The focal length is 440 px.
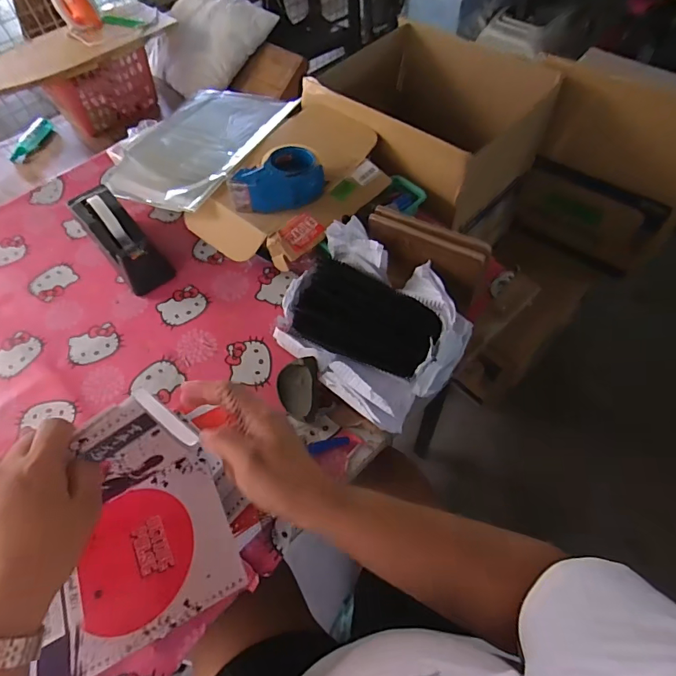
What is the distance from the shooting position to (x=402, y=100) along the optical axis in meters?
1.145

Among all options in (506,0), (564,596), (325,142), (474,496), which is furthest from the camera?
(506,0)

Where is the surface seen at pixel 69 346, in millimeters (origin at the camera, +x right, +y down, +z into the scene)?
(-440, 14, 718)

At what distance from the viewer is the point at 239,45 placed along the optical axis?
1589mm

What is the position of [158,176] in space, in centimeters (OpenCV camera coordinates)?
(-35.9, -32.4, 87.9)

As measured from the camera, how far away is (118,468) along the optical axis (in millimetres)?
366

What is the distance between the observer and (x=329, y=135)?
2.814 ft

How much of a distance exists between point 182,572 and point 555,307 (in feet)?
3.717

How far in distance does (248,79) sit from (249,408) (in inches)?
64.89

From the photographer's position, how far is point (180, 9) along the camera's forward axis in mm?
1673

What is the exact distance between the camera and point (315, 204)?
2.582 ft

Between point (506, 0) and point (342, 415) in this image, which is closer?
point (342, 415)

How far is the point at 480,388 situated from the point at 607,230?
514 millimetres

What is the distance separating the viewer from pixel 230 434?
33.6 cm

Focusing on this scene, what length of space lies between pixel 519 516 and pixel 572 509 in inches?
6.43

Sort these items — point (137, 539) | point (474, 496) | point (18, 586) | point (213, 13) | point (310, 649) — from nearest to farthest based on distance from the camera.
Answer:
point (18, 586)
point (137, 539)
point (310, 649)
point (474, 496)
point (213, 13)

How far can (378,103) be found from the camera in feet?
3.873

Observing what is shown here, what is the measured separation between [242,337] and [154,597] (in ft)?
1.340

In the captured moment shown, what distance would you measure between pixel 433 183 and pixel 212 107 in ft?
1.736

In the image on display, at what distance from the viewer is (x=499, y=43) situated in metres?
1.867

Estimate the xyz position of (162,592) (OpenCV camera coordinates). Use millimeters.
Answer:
(-156, 226, 390)

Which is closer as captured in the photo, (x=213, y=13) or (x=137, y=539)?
(x=137, y=539)

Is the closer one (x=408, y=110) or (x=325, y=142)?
(x=325, y=142)
